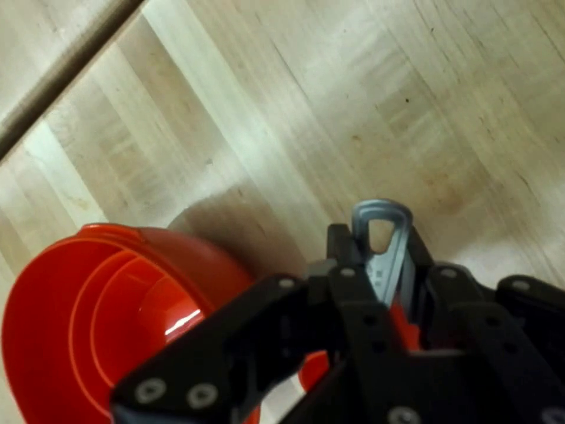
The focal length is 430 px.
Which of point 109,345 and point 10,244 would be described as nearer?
point 109,345

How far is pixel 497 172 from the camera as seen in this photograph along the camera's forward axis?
0.667 feet

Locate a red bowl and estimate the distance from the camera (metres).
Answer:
(115, 318), 0.248 metres

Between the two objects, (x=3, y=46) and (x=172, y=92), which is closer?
(x=172, y=92)

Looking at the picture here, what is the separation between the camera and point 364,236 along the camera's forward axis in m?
0.164

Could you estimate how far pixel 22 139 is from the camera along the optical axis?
1.034 feet

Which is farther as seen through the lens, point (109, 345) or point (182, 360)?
point (109, 345)

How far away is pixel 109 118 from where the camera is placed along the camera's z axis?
0.283 meters

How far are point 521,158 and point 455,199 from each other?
35 millimetres

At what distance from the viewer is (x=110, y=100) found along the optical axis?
0.280m

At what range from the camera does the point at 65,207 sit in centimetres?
31.0

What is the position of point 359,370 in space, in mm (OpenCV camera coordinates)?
(15, 30, 81)

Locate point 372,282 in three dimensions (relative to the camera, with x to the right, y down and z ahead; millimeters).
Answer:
(35, 27, 166)

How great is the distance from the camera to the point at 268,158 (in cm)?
24.6

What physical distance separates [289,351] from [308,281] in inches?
0.86

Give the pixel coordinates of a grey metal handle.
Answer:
[388,265]

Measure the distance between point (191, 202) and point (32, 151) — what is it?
133 millimetres

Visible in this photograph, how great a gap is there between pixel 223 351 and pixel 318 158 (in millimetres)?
157

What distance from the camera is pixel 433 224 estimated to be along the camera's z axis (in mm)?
219
